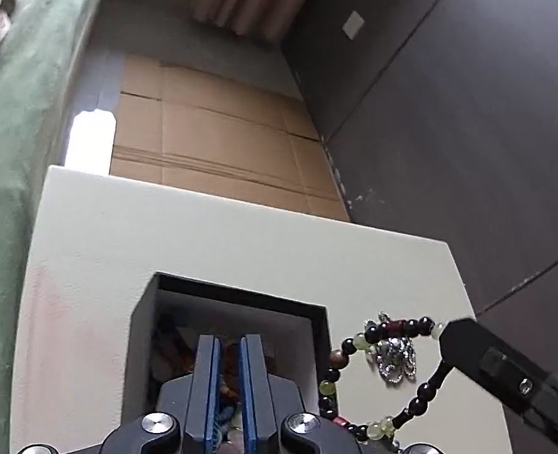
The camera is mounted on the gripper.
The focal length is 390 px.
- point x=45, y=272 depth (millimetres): 207
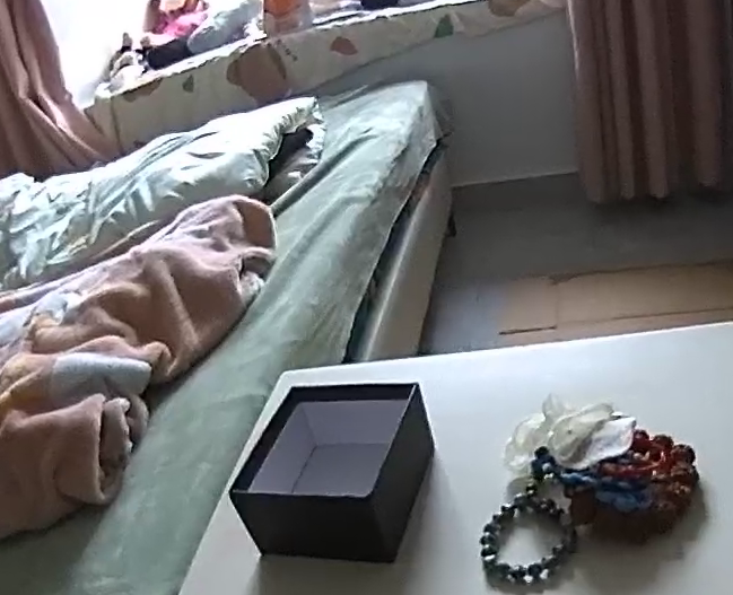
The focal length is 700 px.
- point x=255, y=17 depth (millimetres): 2540
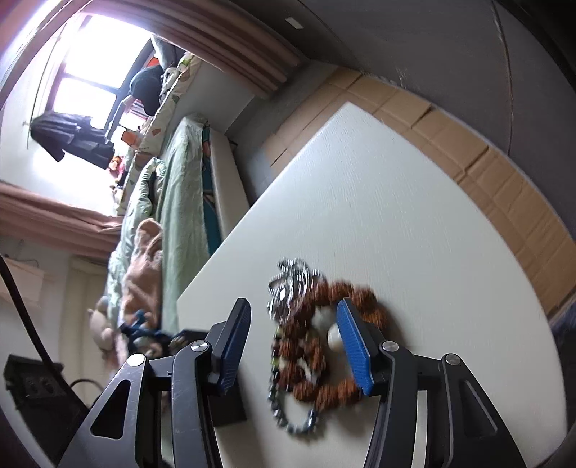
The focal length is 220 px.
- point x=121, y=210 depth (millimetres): 1594
